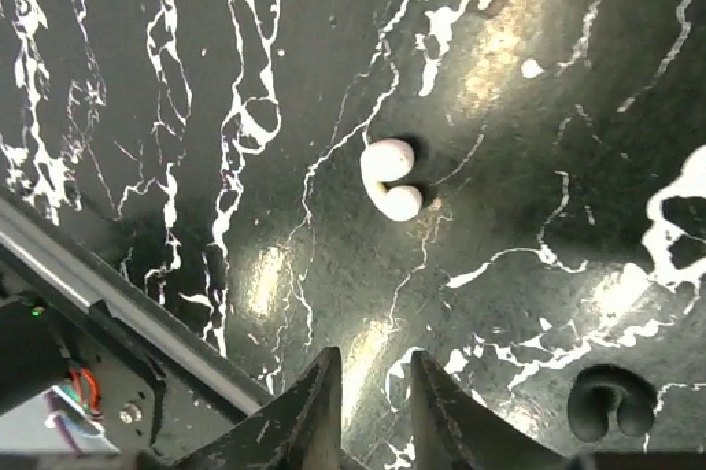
1. How much more must the gripper move forward for its fingers to be level with the earbud @ (390, 158) (centimeters)? A rough figure will do. Tell me briefly.
Around 7 cm forward.
